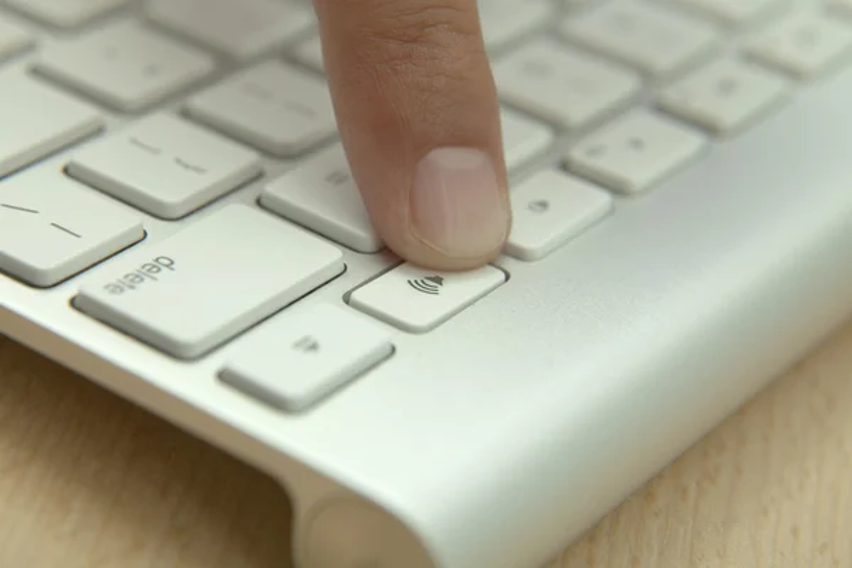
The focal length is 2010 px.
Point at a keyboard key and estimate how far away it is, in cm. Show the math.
Pixel: (209, 281)
Edges: (81, 310), (334, 247)
Apparent size = √((334 - 81)² + (310 - 247)²) = 261 px
Actual size ≈ 2.6 cm
Depth = focal length · actual size / apparent size = 2010 · 2.6 / 261 = 20.0 cm
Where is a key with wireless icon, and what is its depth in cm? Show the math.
Pixel: (423, 296)
Edges: (352, 306), (504, 281)
Apparent size = √((504 - 352)² + (306 - 281)²) = 154 px
Actual size ≈ 1.6 cm
Depth = focal length · actual size / apparent size = 2010 · 1.6 / 154 = 20.9 cm
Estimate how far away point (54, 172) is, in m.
0.223
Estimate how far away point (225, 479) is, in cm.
20.9
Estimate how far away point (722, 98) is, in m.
0.247
